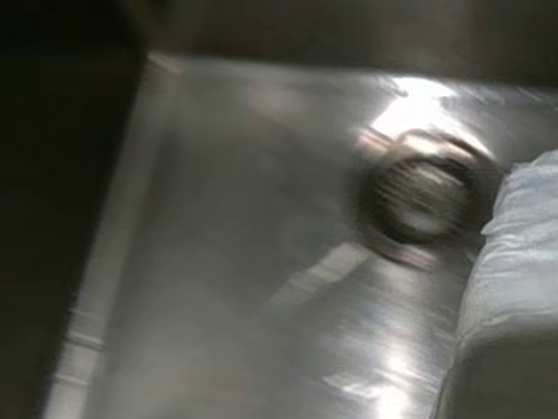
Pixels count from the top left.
how far apart the sink near x=250, y=284 and the round drain strainer near x=423, y=194
No need to be exact.
6 inches.

How far is the round drain strainer near x=423, y=194 from me, looking through this camera? No need to be exact.
26 inches.

How far away does the sink near x=250, y=284 sit from the point where this was shot? No need to be exact.
26 inches.

Point x=207, y=13 is how far from the camera? No need to be exact.
27 inches.

How far is point x=171, y=34 located from point x=109, y=275? No need to be exact.
8 inches.

How far away does point x=425, y=353 sit from the point where this was shot? No need to be exact.
24 inches.

